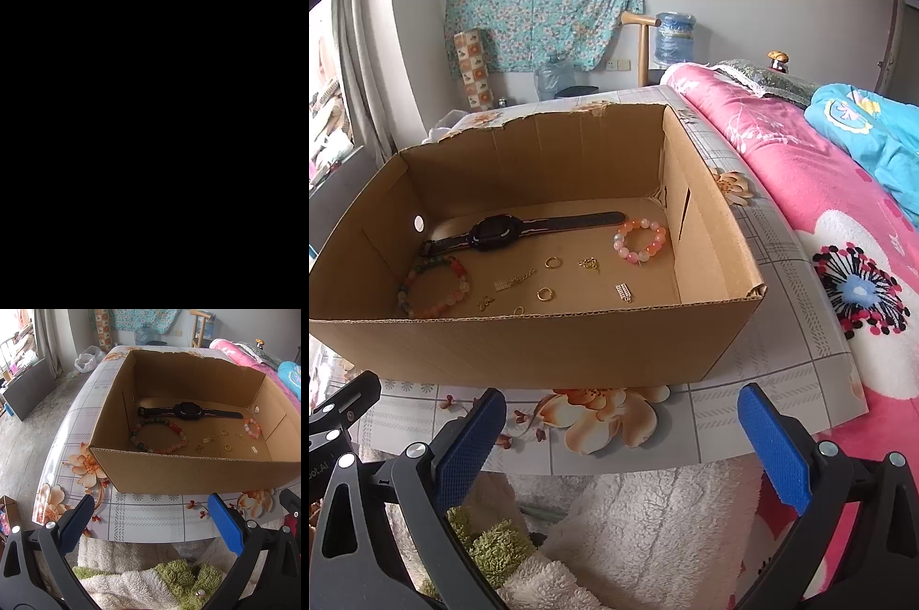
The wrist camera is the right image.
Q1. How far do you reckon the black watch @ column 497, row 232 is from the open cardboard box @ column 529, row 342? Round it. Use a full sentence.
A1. Taking depth into account, the black watch @ column 497, row 232 and the open cardboard box @ column 529, row 342 are 19 cm apart.

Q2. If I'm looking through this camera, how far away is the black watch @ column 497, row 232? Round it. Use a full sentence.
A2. From where the picture was taken, the black watch @ column 497, row 232 is about 27 cm away.

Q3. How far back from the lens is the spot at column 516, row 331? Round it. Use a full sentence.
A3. The spot at column 516, row 331 lies at roughly 11 cm from the camera.

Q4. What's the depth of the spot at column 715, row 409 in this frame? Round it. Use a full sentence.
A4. The spot at column 715, row 409 has a depth from the camera of 19 cm.

